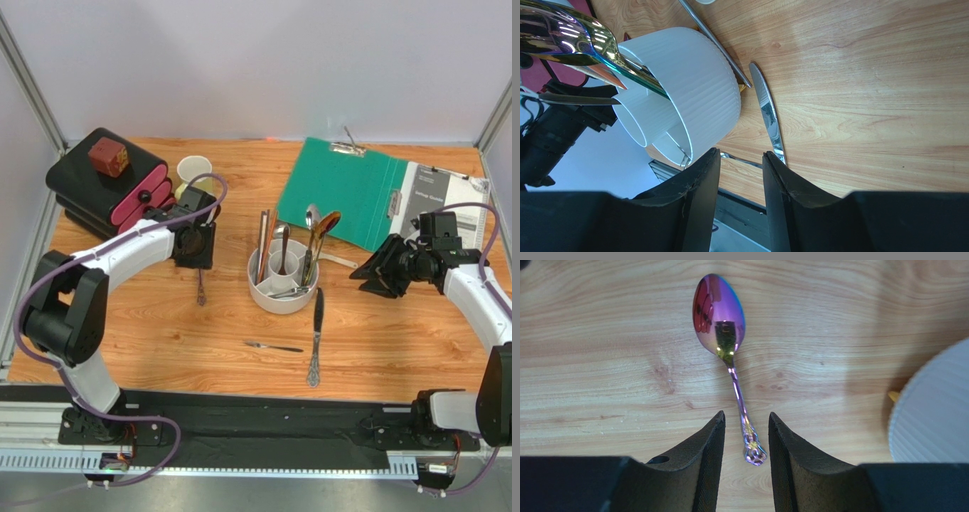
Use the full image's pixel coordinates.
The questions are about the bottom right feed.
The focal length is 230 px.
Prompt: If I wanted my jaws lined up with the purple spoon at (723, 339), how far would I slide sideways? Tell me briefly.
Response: 1.6 centimeters to the left.

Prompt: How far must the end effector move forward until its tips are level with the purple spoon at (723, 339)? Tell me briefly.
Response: 4.1 centimeters along the approach axis.

